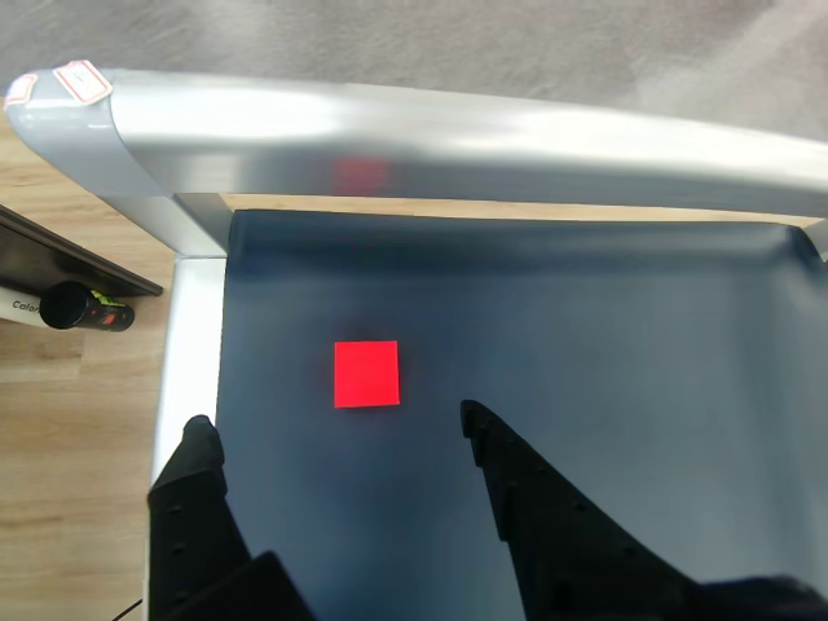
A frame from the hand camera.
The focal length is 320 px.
[request] Suppose the dark cylinder at <70, 304> stays put and the red cube at <366, 371> gets nudged toward it. Seen from the camera, does the red cube at <366, 371> slide left or right?
[reply] left
[request] From the camera's view, is it untrue that the red cube at <366, 371> is not to the left of the dark cylinder at <70, 304>?
[reply] no
